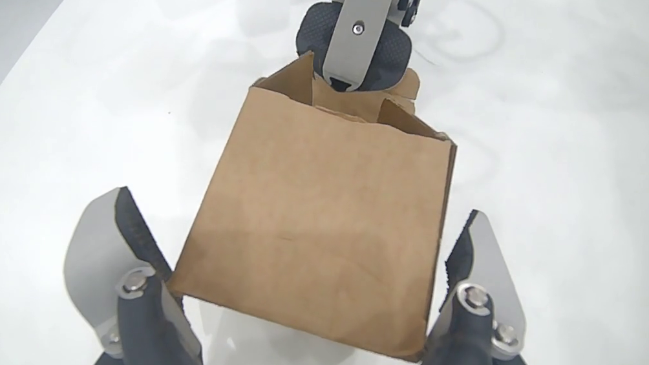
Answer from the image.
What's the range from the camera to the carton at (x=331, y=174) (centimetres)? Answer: About 10.3 centimetres
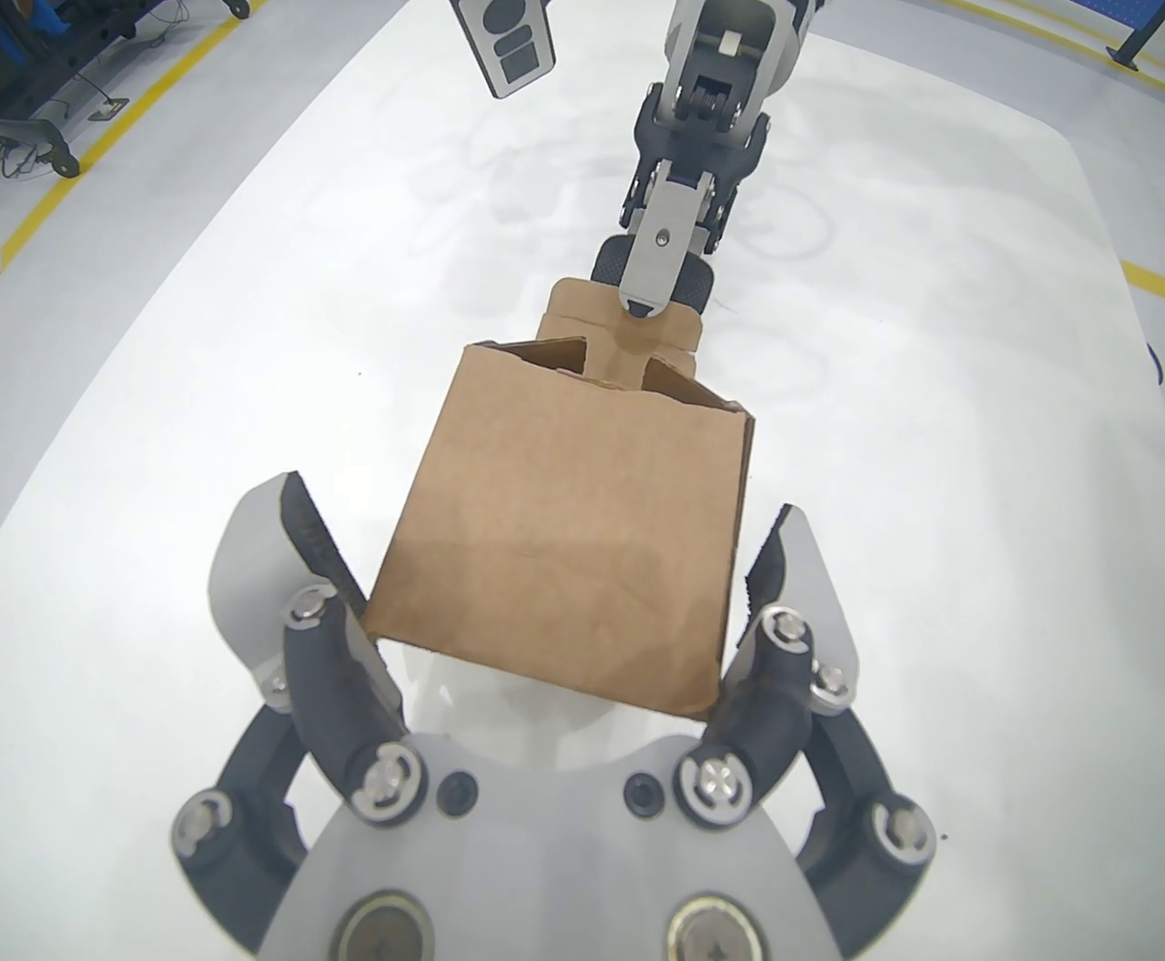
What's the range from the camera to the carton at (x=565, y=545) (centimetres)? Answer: About 10.1 centimetres
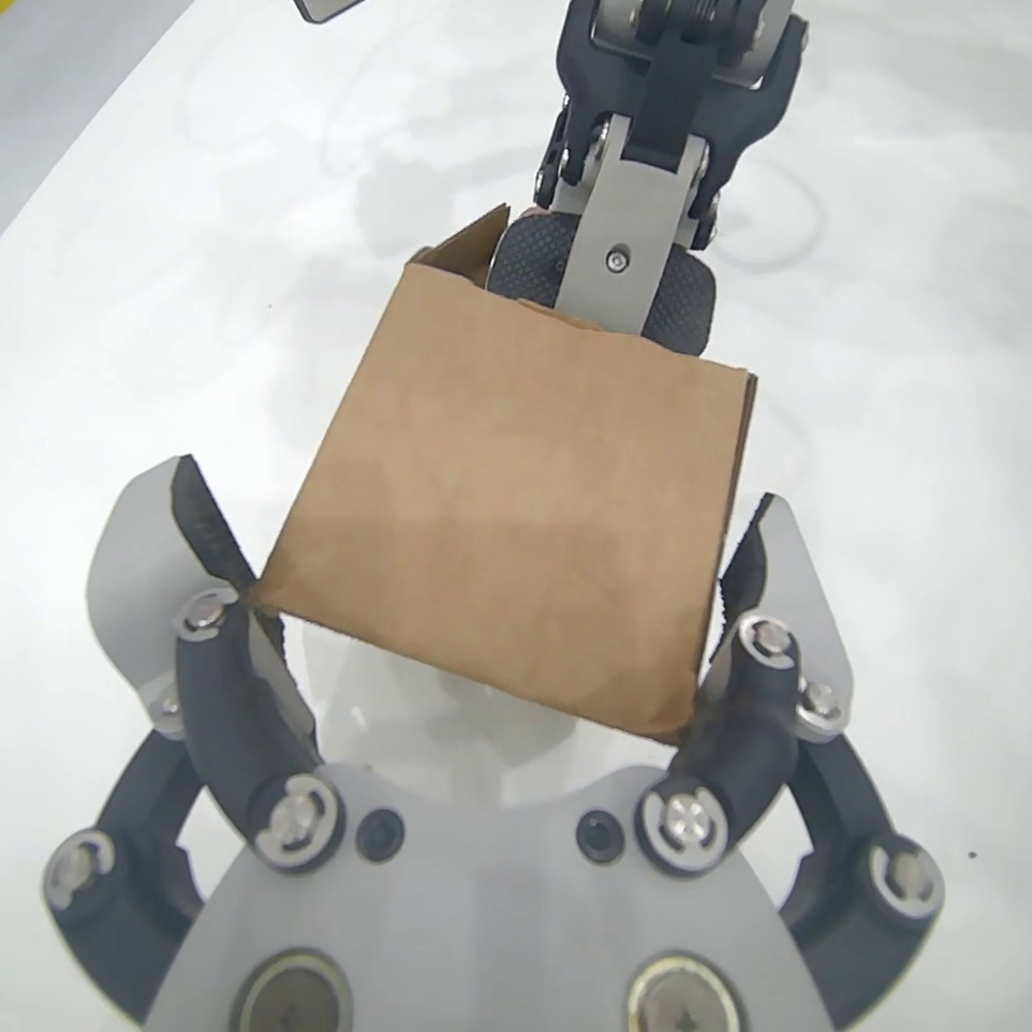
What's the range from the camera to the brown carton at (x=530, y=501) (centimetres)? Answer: About 9.9 centimetres
